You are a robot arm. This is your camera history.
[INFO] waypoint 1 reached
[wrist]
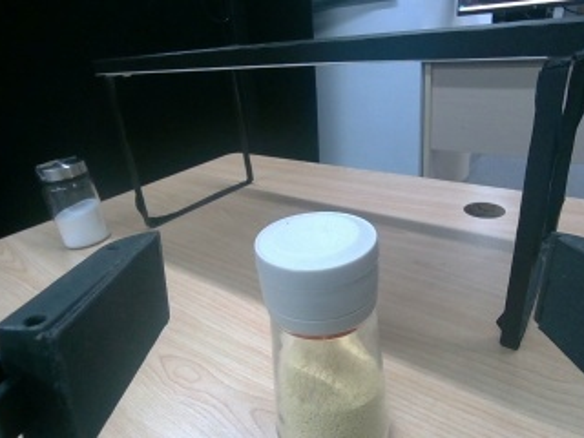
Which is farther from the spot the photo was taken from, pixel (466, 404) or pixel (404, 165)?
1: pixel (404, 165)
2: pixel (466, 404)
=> 1: pixel (404, 165)
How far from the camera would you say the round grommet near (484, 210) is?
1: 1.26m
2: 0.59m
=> 2: 0.59m
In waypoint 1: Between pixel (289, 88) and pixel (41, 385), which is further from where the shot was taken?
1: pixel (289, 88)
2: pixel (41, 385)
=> 1: pixel (289, 88)
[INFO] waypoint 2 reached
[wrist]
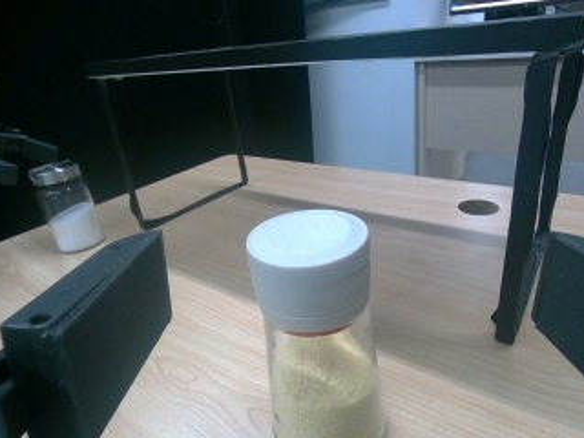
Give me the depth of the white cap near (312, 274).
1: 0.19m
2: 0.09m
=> 1: 0.19m
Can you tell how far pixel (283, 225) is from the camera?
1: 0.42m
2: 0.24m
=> 2: 0.24m
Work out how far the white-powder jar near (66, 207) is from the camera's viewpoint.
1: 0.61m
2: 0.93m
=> 1: 0.61m
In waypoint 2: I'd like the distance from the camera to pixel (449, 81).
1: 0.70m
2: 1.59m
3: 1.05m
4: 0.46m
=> 2: 1.59m
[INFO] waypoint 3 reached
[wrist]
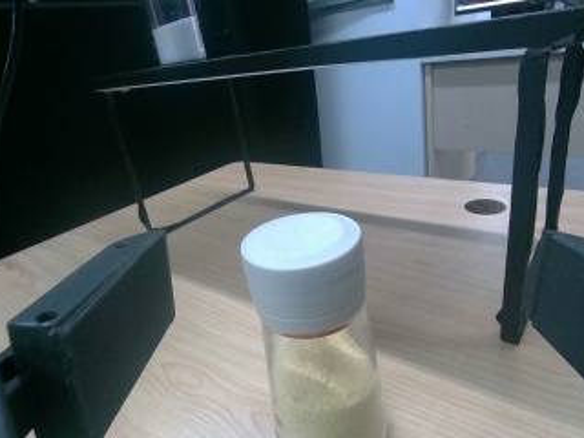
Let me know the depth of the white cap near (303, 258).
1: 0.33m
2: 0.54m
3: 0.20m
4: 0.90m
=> 3: 0.20m
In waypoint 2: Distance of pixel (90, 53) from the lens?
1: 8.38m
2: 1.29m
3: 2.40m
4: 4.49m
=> 2: 1.29m
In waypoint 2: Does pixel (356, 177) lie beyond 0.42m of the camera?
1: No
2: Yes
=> 2: Yes
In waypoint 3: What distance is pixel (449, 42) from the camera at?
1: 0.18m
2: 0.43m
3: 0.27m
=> 3: 0.27m
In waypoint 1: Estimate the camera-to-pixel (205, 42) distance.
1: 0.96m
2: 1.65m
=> 2: 1.65m
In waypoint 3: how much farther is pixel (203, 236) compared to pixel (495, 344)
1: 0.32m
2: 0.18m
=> 1: 0.32m
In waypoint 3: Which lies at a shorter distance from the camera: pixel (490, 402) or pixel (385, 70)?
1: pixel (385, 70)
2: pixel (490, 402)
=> 2: pixel (490, 402)
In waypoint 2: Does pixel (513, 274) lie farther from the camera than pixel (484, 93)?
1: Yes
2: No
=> 2: No
